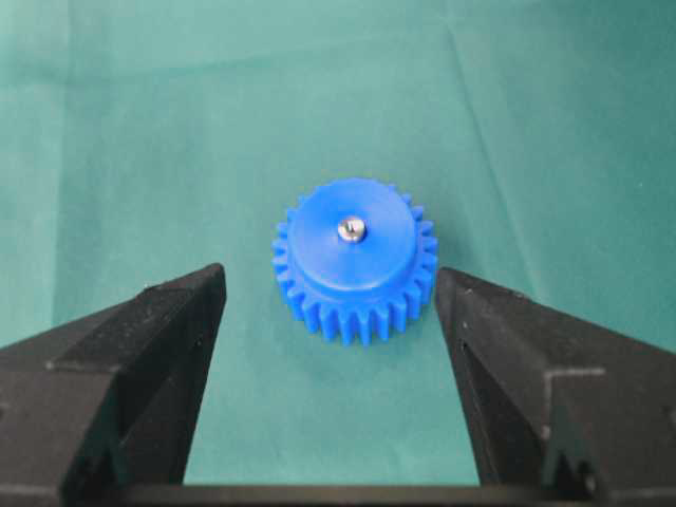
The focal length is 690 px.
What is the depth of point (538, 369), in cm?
10.3
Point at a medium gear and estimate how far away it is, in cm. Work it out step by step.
Pixel: (354, 259)
Edge pixels: (271, 262), (436, 262)
Size in pixels = 436 - 271 = 165 px
Actual size ~ 7.8 cm
Depth = focal length * actual size / size in pixels = 690 * 7.8 / 165 = 32.6 cm
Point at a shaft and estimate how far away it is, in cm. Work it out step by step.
Pixel: (351, 228)
Edge pixels: (338, 229), (365, 229)
Size in pixels = 365 - 338 = 27 px
Actual size ~ 1.2 cm
Depth = focal length * actual size / size in pixels = 690 * 1.2 / 27 = 30.7 cm
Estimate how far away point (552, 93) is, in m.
0.400
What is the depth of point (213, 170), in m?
0.389
